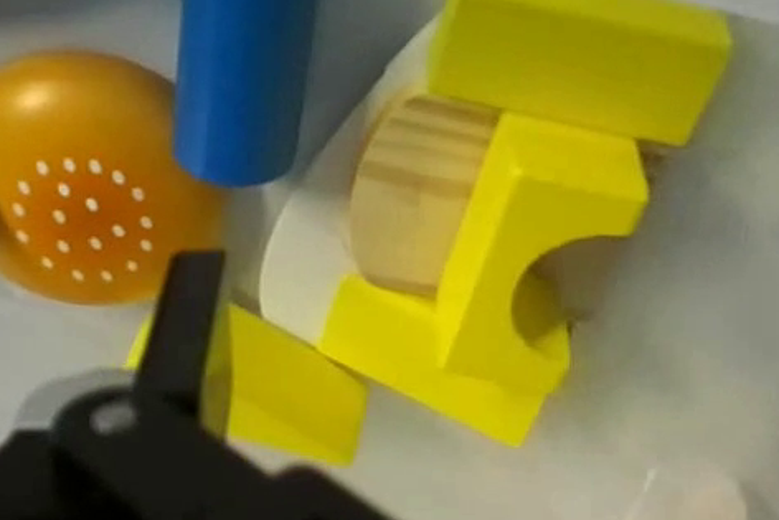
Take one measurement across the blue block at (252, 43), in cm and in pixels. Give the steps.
Real size ≈ 2.7 cm
Edges: (181, 34), (309, 51)
Apparent size = √((309 − 181)² + (51 − 34)²) = 129 px
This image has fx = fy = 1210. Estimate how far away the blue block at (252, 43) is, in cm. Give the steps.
Distance from the camera = focal length × real size ÷ apparent size = 1210 × 2.7 ÷ 129 = 25.3 cm
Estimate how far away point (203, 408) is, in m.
0.129
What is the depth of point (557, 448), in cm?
35.5
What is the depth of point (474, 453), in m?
0.359
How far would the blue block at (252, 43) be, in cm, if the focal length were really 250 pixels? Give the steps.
Distance from the camera = focal length × real size ÷ apparent size = 250 × 2.7 ÷ 129 = 5.2 cm
